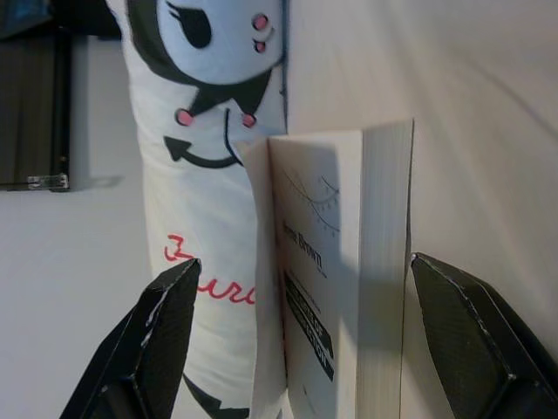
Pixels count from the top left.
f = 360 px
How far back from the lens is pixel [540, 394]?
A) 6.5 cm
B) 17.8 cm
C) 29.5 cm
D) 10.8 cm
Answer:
A) 6.5 cm
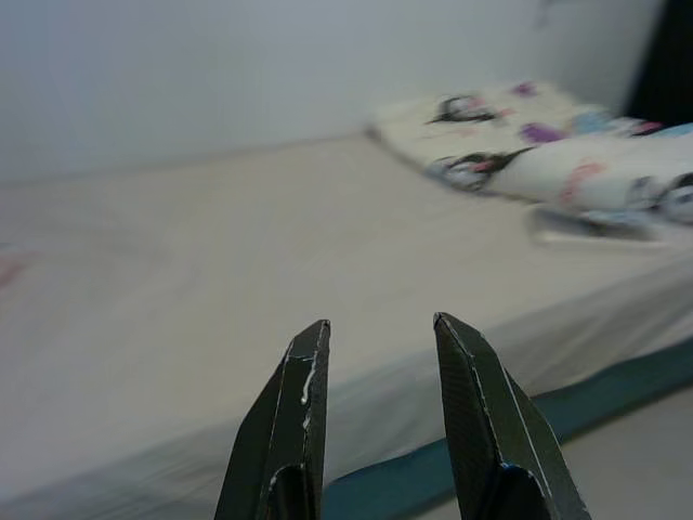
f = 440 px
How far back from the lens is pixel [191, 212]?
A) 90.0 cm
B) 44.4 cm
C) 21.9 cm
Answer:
A) 90.0 cm
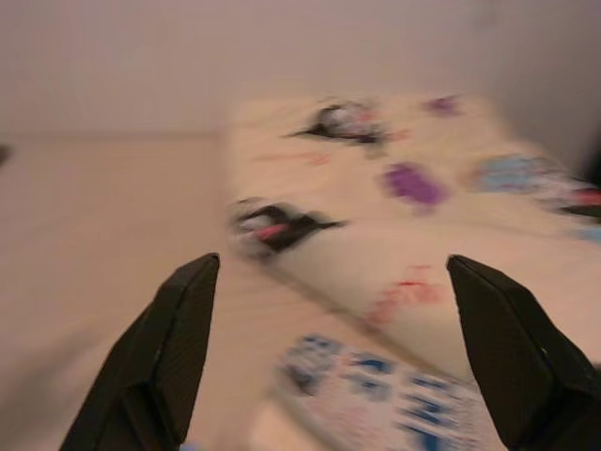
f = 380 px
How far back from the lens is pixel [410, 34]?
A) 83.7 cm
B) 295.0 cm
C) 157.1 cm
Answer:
A) 83.7 cm
